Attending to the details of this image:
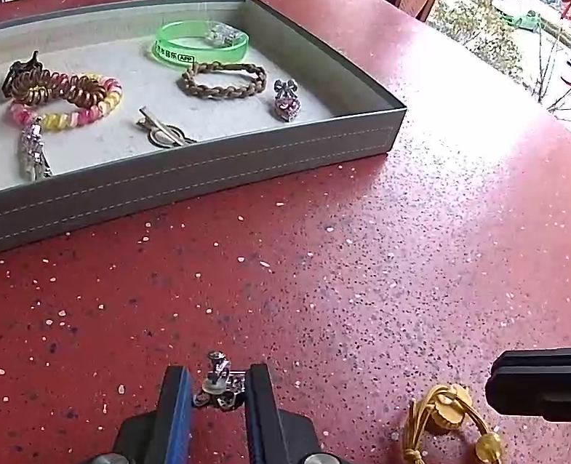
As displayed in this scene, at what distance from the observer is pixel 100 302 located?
175 millimetres

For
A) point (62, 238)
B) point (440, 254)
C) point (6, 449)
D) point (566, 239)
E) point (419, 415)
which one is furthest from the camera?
point (566, 239)

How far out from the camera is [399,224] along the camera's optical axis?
25.4 cm

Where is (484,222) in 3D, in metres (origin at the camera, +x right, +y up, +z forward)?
(0.133, 0.008, 0.279)

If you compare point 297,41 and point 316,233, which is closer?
point 316,233

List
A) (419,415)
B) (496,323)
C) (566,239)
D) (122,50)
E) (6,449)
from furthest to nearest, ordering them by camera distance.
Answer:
(122,50) > (566,239) > (496,323) > (419,415) > (6,449)

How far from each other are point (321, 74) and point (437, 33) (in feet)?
1.064

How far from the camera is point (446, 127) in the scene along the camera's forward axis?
35.7 centimetres

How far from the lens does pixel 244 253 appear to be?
21.2 centimetres

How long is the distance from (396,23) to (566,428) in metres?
0.509

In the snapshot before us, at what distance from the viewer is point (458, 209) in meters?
0.280

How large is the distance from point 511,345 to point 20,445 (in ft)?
0.768

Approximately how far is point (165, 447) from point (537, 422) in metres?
0.191

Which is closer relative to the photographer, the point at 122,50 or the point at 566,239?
the point at 566,239

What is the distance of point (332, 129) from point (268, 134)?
44mm

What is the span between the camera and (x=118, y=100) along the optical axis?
0.855 ft

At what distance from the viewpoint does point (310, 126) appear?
236mm

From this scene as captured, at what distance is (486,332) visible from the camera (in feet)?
0.705

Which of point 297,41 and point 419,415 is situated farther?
point 297,41

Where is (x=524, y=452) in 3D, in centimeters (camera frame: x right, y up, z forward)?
(11.7, -9.9, 17.1)

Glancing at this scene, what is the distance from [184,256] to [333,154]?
0.378 feet

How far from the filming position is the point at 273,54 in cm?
36.4

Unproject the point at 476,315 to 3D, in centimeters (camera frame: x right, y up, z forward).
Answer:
(10.3, -4.2, 22.1)
